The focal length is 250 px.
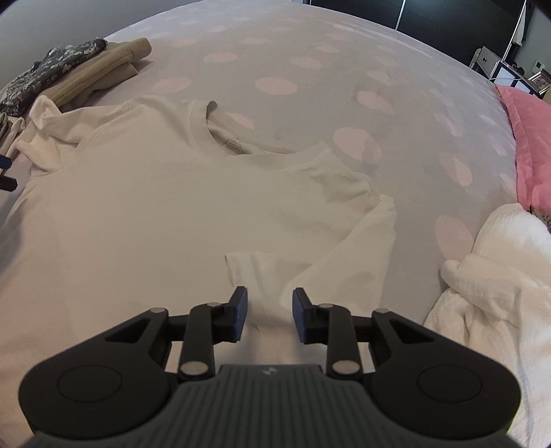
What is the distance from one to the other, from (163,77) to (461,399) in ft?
1.859

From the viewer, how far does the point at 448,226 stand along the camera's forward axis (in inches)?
11.00

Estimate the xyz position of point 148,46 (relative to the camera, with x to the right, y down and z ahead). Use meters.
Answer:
(-0.276, -0.420, 0.407)

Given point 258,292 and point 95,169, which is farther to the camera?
point 95,169

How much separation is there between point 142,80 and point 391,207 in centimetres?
50.3

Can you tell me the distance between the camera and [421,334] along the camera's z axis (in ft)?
0.227

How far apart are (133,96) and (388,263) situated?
48.3cm

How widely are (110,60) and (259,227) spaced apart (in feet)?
1.553

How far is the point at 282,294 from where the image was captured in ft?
0.631

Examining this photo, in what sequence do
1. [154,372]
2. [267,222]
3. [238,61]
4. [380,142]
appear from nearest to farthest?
[154,372], [267,222], [380,142], [238,61]

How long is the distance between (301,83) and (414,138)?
0.222 metres

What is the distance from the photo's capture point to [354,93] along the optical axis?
411 millimetres

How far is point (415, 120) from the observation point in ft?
1.288

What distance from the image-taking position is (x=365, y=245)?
8.76 inches

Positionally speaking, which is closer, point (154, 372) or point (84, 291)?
point (154, 372)

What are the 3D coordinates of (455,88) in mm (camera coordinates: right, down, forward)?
(536, -430, 517)

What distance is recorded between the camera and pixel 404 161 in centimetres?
33.0

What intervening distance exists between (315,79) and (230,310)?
0.474 metres

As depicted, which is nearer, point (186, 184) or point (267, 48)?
point (186, 184)

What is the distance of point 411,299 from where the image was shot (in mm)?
229

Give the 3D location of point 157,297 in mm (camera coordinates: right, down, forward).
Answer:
(-100, 54, 205)

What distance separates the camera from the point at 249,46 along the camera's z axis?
49.5cm

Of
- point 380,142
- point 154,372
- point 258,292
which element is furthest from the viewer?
point 380,142
